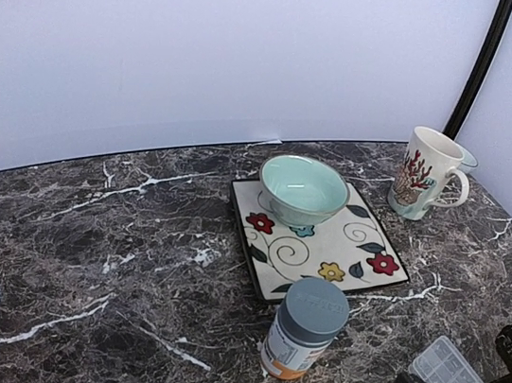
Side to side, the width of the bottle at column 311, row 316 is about 4.7 centimetres.
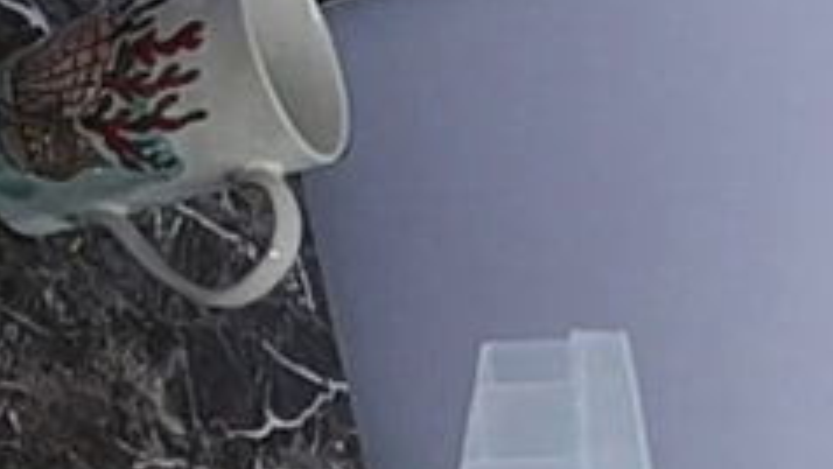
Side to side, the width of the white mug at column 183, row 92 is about 14.4 centimetres.
